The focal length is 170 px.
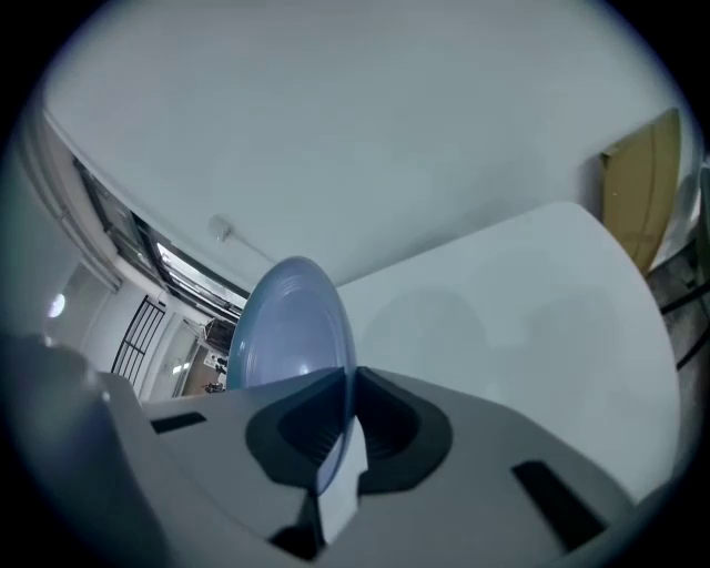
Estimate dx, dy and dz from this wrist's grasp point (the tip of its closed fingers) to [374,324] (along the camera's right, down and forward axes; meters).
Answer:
(0.045, 0.037, 0.250)

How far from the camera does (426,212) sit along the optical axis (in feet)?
1.262

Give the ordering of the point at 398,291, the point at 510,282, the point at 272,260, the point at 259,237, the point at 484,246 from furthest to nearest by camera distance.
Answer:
the point at 272,260 > the point at 259,237 > the point at 398,291 > the point at 484,246 > the point at 510,282

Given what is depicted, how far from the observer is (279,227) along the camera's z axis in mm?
501

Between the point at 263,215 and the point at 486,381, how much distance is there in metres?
0.642

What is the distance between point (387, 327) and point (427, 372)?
0.402 ft

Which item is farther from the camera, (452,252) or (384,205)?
(384,205)

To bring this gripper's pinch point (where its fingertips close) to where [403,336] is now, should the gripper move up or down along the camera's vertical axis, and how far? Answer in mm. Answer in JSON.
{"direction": "down", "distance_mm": 42}

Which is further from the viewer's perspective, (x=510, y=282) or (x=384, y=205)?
(x=384, y=205)

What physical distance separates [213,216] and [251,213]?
198 mm

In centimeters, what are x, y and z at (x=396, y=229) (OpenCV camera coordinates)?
(10.9, -14.8, 44.0)

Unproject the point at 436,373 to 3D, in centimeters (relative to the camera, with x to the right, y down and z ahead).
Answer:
(11.2, 12.6, 20.5)

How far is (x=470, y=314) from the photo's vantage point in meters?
0.214

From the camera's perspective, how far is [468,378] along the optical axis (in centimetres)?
17.0

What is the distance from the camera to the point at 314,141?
0.957 ft

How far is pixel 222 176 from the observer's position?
1.195 feet

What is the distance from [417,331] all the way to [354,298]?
23.9 cm

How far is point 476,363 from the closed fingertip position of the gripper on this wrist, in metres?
0.178

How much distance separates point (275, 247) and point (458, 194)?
0.599 metres

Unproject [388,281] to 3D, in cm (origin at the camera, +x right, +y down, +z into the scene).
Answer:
(7.8, -0.5, 40.3)

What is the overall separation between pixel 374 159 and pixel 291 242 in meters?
0.375

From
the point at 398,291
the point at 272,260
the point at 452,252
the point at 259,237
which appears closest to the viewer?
the point at 452,252

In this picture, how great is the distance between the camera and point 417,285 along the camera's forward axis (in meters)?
0.325

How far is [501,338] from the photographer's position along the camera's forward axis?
0.164m

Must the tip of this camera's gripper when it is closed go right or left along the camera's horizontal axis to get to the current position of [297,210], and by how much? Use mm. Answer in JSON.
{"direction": "left", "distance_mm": 161}

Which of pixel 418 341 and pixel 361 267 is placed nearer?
pixel 418 341

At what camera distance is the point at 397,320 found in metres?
0.316
